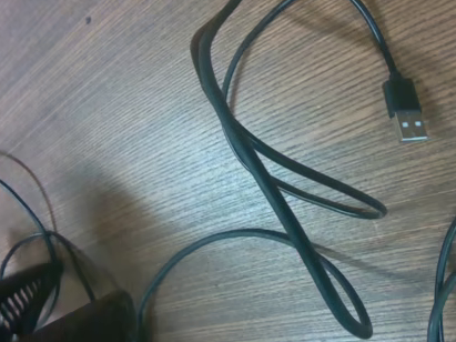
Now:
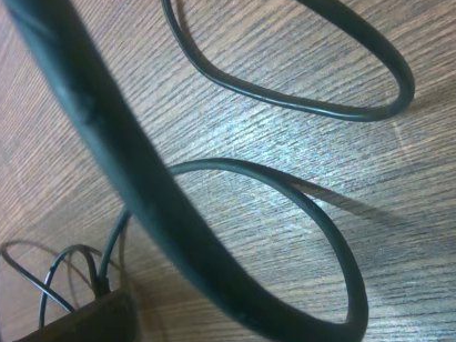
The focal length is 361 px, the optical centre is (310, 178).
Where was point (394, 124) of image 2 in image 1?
[374, 222]
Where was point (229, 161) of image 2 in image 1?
[263, 231]
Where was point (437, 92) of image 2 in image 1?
[399, 208]
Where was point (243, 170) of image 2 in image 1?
[272, 237]
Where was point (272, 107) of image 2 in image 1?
[297, 200]
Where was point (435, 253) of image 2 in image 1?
[395, 297]
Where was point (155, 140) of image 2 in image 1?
[200, 207]
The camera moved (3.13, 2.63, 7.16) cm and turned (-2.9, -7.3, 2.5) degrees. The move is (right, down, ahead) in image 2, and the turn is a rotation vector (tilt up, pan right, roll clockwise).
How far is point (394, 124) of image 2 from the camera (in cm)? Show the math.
Match in image 1: (374, 222)
Lens distortion: small
Corrected for the turn = (374, 222) rotated by (2.9, 7.3, -2.5) degrees = (424, 201)
Shift in y = 201 - 124 = 77 px
Pixels from centre = 201 - 178 = 23 px
Depth = (focal length * move down - pixels from centre * move ahead) / shift = (361 * 2.63 - 23 * 7.16) / 77 = (949.43 - 164.68) / 77 = 784.75 / 77 = 10.2 cm
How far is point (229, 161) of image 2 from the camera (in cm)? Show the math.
Match in image 1: (263, 231)
Lens distortion: small
Corrected for the turn = (263, 231) rotated by (2.9, 7.3, -2.5) degrees = (311, 213)
Shift in x = 311 - 229 = 82 px
Pixels from centre = 311 - 310 = 1 px
Depth = (focal length * move right - pixels from centre * move ahead) / shift = (361 * 3.13 - 1 * 7.16) / 82 = (1129.93 - 7.16) / 82 = 1122.77 / 82 = 13.7 cm
